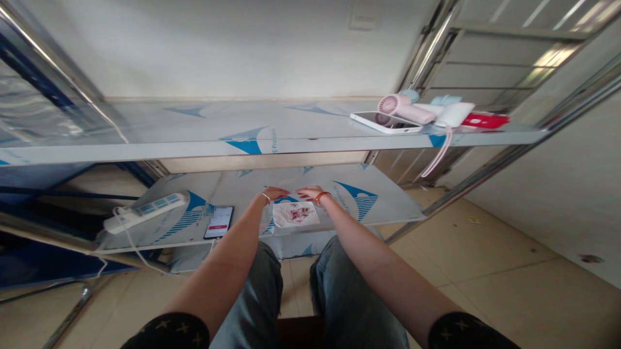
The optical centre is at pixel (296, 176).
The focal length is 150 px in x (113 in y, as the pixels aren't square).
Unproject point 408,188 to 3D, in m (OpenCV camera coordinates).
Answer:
(1.015, 0.151, 1.410)

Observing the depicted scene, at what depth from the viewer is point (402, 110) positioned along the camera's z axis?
350 millimetres

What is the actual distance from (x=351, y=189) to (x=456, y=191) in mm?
349

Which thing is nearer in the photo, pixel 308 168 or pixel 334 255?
pixel 334 255

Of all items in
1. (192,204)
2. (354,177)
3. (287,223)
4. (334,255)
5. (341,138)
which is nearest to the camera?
(341,138)

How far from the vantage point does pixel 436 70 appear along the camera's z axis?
69.1 centimetres

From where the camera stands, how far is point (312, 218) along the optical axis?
23.91 inches

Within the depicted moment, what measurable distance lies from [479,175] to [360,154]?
59.8cm

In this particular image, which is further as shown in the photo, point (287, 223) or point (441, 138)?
point (287, 223)

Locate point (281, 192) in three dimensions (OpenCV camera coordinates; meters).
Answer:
(-0.048, 0.073, 0.488)

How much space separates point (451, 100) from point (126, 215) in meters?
0.99

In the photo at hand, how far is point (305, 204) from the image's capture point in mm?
662

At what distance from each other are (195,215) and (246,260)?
47.0 cm

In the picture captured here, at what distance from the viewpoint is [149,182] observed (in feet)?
2.61

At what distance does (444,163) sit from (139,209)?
2.02 meters

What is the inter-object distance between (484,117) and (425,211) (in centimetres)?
46.6

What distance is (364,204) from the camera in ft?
2.17

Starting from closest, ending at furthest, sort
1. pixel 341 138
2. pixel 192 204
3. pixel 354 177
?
pixel 341 138 → pixel 192 204 → pixel 354 177

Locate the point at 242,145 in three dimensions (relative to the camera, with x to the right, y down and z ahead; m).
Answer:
(-0.084, -0.063, 0.242)

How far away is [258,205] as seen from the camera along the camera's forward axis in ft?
1.30

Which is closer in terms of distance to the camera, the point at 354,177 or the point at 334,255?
the point at 334,255

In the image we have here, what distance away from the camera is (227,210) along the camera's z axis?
61.7 centimetres

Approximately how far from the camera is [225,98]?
0.59 meters
